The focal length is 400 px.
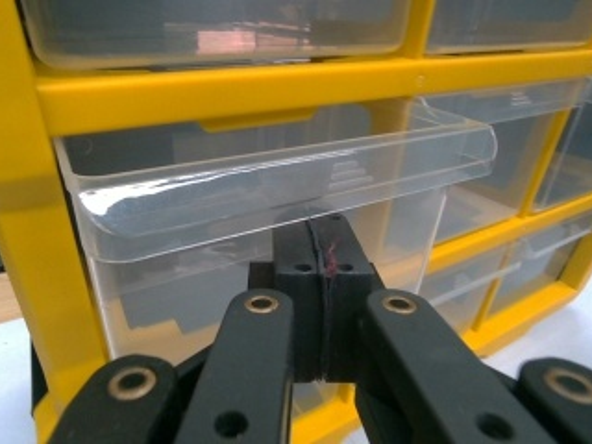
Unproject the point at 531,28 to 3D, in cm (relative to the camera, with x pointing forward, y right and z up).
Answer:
(17.2, 9.7, 8.0)

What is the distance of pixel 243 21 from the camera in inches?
4.18

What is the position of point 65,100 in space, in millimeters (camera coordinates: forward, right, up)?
(85, -51, 27)

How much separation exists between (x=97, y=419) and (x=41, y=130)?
2.46 inches

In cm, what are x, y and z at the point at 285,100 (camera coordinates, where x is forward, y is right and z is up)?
(11.7, -0.3, 3.5)

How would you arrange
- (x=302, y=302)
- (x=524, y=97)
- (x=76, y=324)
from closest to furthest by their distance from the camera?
(x=302, y=302) → (x=76, y=324) → (x=524, y=97)

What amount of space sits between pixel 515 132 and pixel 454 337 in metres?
0.173

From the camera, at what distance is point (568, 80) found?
19.5cm

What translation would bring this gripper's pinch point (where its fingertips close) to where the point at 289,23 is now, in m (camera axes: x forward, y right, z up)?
(0.001, -0.004, 0.063)

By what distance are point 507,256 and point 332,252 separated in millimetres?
195

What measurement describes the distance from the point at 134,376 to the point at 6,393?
26.4cm

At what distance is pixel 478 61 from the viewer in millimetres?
158

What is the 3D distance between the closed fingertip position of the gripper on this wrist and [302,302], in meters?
0.028

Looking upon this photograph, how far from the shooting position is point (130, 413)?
51 millimetres

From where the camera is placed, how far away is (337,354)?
0.087 metres

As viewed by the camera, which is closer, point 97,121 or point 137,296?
point 97,121

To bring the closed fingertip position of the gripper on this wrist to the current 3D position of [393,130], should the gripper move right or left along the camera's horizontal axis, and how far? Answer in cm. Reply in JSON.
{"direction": "right", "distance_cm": 3.4}

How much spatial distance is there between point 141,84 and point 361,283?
69 mm

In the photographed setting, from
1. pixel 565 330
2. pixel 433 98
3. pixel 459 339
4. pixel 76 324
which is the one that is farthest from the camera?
pixel 565 330

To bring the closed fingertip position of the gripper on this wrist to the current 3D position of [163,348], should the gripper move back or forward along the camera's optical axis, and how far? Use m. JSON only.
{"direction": "forward", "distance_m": 0.019}

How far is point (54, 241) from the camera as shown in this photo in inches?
3.73

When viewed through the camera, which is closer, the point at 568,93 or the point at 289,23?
the point at 289,23

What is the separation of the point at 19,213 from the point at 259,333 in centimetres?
6.4

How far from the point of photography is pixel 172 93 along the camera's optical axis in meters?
0.098

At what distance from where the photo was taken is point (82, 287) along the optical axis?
10.5cm

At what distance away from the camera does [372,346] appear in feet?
0.238
